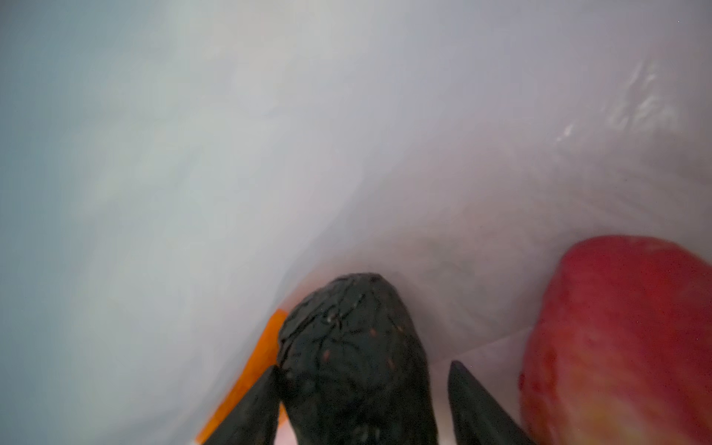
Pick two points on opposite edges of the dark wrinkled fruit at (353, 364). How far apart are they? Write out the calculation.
True span ≈ 4.8 cm
Opposite edges: (281, 375), (425, 354)
Apparent span = √((425 - 281)² + (375 - 354)²) = 146 px
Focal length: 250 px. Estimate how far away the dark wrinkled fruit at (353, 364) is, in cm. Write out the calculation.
Depth = focal length × true span / apparent span = 250 × 4.8 / 146 = 8.2 cm
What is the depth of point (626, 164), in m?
0.084
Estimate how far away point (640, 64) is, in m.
0.084
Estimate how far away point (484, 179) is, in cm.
10.6
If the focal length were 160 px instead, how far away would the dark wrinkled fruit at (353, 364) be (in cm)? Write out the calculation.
Depth = focal length × true span / apparent span = 160 × 4.8 / 146 = 5.3 cm
